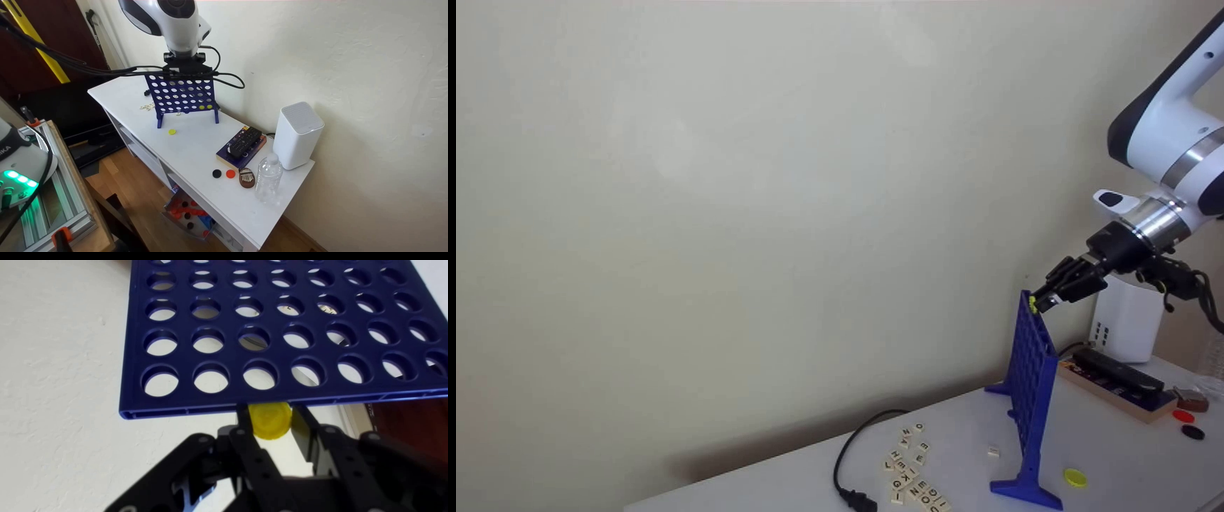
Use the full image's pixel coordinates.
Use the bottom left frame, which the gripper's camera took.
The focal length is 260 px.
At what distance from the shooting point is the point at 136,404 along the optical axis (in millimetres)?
159

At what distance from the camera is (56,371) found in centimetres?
24.2

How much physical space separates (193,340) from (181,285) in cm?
5.1

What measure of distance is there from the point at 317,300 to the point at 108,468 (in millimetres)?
241

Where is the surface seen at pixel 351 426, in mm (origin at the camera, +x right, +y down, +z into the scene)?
(634, 195, 1302)

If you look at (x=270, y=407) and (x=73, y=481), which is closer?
(x=270, y=407)

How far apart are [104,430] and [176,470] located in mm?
190

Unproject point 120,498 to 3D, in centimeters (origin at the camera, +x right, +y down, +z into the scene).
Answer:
(-3.5, 3.7, 8.5)

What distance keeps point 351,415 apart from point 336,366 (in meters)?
1.368

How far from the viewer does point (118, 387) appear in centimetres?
28.5

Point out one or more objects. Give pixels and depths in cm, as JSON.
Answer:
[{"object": "yellow circular plastic disc", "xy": [270, 422], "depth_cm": 16.0}]

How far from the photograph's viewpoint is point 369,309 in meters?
0.214

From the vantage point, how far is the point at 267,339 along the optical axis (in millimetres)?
188

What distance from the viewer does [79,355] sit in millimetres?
265

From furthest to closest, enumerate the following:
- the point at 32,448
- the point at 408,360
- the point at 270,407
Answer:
1. the point at 32,448
2. the point at 408,360
3. the point at 270,407

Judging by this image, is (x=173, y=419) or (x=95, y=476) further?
(x=173, y=419)

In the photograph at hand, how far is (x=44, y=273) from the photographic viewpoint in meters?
0.265

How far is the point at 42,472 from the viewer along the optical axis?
0.207m
